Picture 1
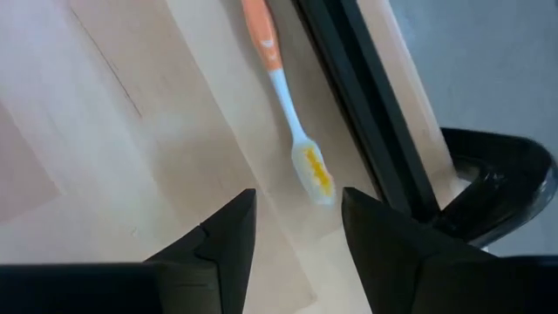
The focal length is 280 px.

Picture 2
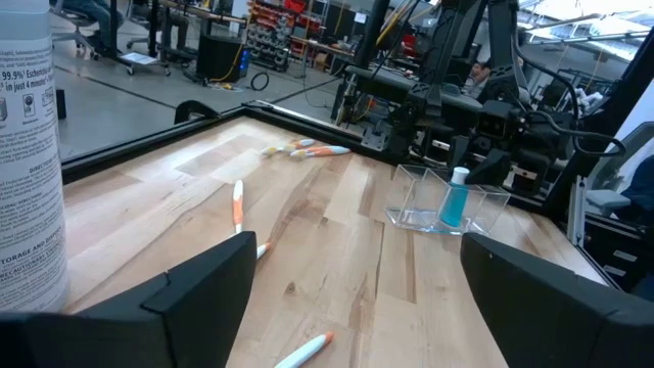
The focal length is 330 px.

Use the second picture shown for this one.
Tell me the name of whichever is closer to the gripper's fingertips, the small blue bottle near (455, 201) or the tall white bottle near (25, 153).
the tall white bottle
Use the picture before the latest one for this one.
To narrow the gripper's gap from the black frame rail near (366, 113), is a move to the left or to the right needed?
right
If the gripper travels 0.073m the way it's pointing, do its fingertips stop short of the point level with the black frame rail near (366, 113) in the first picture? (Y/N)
N
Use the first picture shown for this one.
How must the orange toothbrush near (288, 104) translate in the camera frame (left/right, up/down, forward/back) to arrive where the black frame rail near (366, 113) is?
right by 0.037m / down by 0.006m / back by 0.008m
